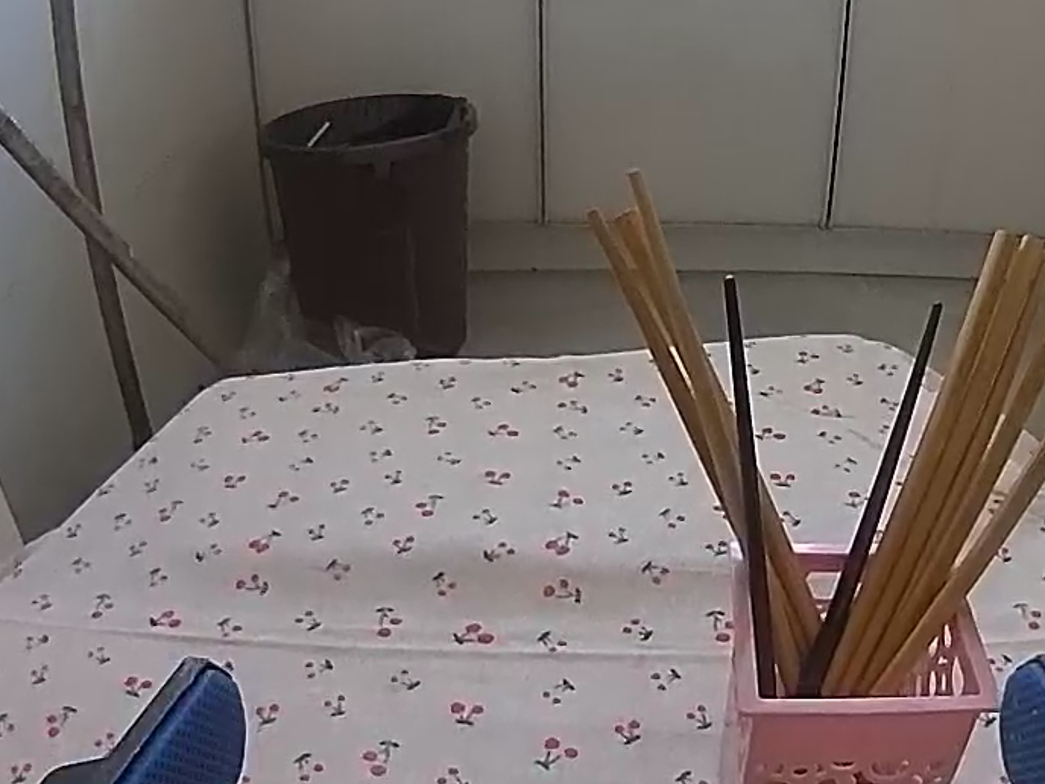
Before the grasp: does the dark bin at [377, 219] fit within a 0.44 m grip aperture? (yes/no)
yes

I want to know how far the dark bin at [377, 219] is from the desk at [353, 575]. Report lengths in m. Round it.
0.64

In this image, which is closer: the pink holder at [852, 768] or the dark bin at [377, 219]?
pink holder

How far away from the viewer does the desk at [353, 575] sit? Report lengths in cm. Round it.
43

